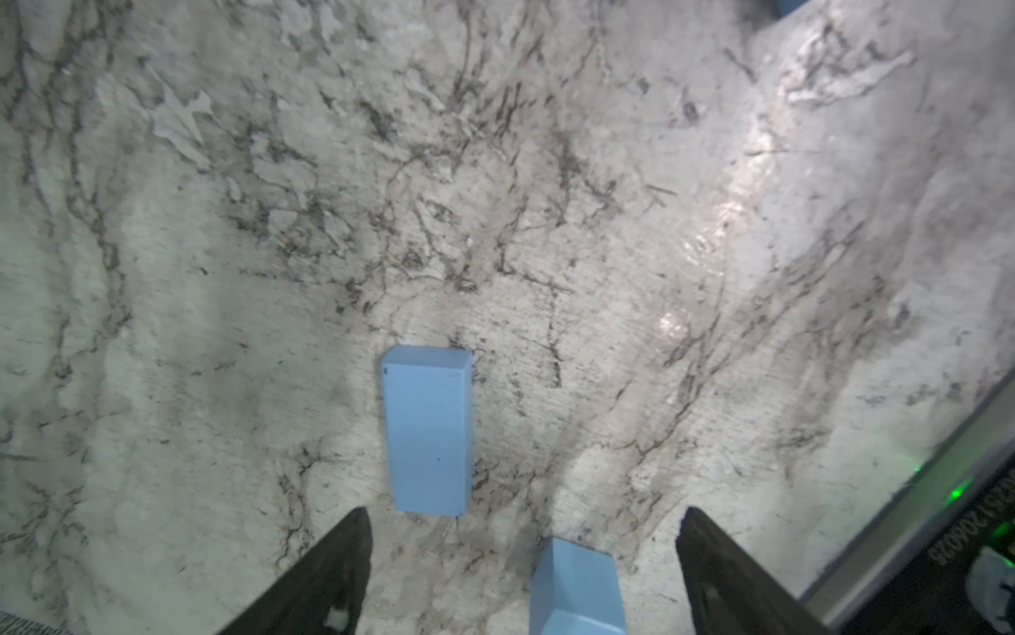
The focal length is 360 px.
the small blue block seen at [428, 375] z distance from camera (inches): 4.6
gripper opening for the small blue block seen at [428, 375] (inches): 1.2
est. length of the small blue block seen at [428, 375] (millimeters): 61
